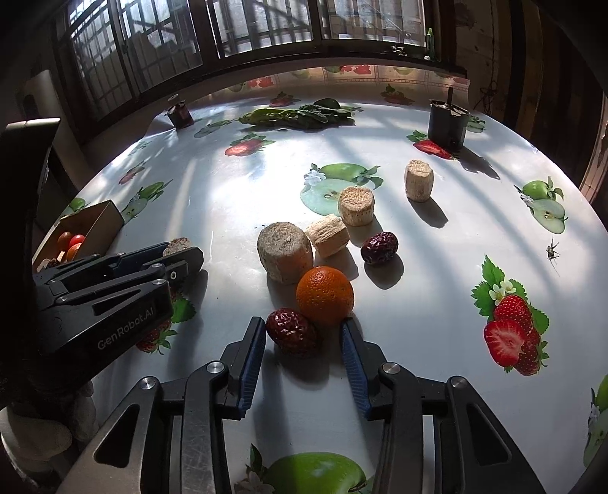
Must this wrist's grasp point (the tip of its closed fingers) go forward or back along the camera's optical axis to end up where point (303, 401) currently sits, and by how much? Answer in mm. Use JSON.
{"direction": "back", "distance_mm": 26}

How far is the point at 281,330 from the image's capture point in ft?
0.370

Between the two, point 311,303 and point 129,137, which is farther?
point 129,137

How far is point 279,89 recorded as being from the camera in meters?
0.458

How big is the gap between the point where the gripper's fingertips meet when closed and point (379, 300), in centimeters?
4.8

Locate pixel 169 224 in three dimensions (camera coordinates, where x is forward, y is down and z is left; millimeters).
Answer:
(209, -39, 134)

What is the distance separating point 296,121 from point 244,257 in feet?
0.851

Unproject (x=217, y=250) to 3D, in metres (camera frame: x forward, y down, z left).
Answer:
(0.176, -0.009, 0.065)

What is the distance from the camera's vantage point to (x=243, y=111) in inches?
17.55

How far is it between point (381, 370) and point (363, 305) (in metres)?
0.060

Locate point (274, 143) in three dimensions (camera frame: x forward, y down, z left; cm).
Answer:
(29.0, -16.4, 3.6)

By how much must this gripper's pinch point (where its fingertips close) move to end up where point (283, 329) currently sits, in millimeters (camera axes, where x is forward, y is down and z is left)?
(-17, -3, 10)

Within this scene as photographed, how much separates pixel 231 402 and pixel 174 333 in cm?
9.4

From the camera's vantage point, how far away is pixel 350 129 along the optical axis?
0.295 metres

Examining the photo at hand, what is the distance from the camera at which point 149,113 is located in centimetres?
101.3

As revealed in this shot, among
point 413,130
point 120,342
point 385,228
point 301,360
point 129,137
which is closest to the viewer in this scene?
point 120,342

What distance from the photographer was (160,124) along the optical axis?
0.501m

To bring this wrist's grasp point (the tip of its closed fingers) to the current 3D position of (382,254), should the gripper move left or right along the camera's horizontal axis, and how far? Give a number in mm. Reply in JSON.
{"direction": "right", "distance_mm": 50}

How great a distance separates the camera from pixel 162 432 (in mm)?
52

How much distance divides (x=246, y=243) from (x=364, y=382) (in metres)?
0.134

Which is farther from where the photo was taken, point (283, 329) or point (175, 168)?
point (175, 168)

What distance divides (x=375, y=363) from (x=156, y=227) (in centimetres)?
23.4

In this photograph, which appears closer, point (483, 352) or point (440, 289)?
point (483, 352)

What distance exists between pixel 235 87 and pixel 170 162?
343 millimetres

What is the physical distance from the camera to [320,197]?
7.81 inches

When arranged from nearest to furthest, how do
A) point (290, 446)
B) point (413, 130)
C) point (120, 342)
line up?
point (120, 342), point (290, 446), point (413, 130)

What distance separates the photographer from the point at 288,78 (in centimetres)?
43.9
